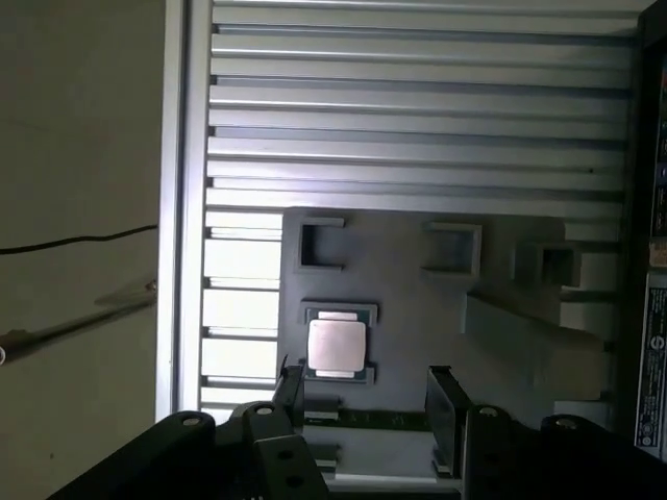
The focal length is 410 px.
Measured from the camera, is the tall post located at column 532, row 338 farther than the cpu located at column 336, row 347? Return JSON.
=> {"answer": false}
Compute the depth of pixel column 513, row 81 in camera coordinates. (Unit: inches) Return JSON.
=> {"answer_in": 12.4}
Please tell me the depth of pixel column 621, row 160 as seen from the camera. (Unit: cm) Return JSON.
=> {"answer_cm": 31.6}
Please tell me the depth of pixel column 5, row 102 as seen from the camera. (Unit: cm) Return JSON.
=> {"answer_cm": 113.7}
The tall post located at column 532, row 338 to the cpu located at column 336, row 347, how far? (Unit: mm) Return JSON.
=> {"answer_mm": 149}
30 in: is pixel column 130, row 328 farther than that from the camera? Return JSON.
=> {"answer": true}
